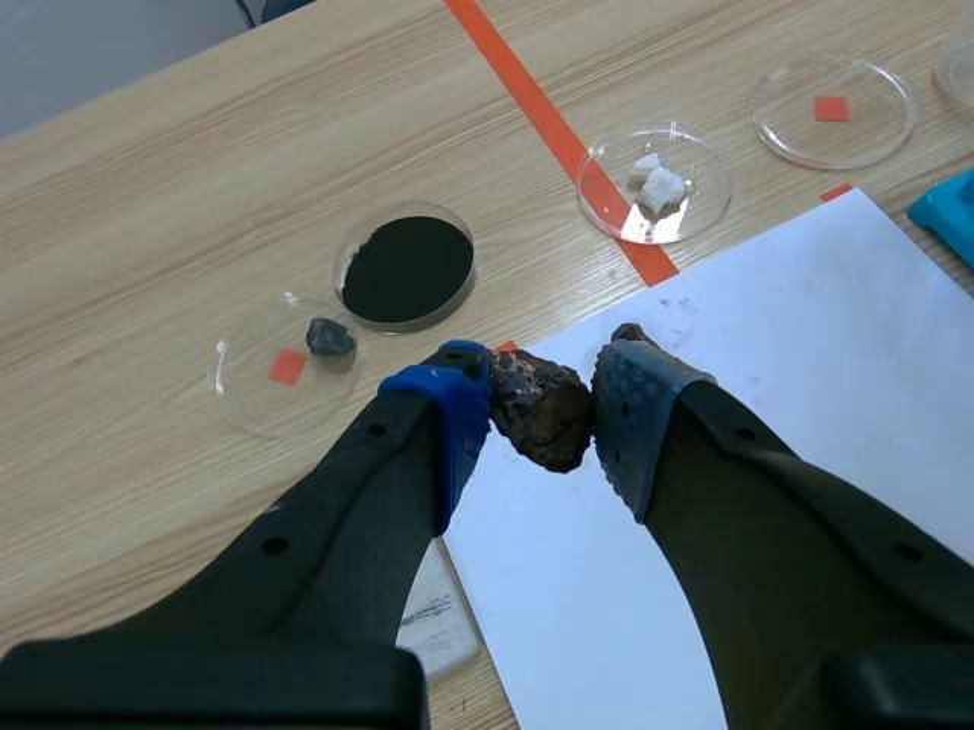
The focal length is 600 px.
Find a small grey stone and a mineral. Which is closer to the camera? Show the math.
Small grey stone: pixel (332, 338), depth: about 34.0 cm
Mineral: pixel (537, 397), depth: about 14.4 cm
Comparison: 14.4 < 34.0
Closer to the camera: mineral
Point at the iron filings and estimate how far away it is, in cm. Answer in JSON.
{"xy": [408, 268], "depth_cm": 37.1}
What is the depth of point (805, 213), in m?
0.345
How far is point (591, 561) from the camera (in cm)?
28.1
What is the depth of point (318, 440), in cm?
33.2
